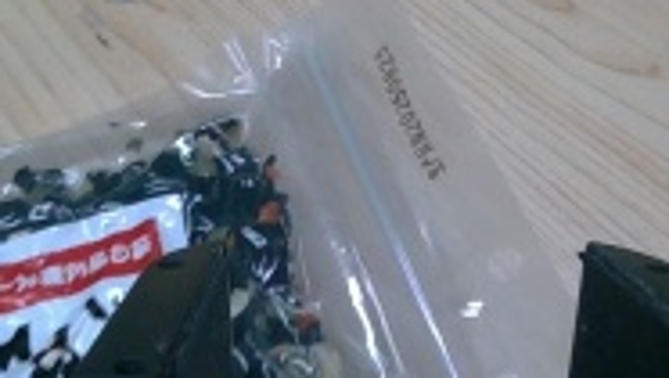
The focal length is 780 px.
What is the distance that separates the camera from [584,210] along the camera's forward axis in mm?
215

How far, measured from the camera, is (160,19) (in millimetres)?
247

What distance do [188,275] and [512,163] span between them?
14.4 centimetres

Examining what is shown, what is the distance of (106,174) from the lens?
198 millimetres

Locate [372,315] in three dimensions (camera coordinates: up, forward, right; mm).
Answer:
(-32, 198, 10)

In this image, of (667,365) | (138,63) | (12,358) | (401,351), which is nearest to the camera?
(667,365)

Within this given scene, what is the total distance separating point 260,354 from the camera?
0.559 feet

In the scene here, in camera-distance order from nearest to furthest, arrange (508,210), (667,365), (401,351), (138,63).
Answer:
1. (667,365)
2. (401,351)
3. (508,210)
4. (138,63)

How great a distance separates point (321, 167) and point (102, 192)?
0.197 ft

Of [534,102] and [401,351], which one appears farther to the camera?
[534,102]

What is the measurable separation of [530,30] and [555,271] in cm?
8.2

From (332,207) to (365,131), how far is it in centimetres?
2.6

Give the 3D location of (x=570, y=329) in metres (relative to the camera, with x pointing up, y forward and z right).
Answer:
(-0.036, 0.196, 0.060)

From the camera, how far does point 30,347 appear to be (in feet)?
0.567

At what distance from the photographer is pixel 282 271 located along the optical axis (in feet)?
0.599

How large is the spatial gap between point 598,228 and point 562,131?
0.032 meters

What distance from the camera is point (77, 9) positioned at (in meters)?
0.249

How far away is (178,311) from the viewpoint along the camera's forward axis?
8.6 centimetres

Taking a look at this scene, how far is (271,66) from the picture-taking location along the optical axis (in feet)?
0.782

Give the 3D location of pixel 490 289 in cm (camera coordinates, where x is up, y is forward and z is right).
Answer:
(-2.6, 20.2, 4.1)

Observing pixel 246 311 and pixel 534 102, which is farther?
pixel 534 102

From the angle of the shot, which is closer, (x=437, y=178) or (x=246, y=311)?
(x=246, y=311)

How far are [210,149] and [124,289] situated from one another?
0.044 metres
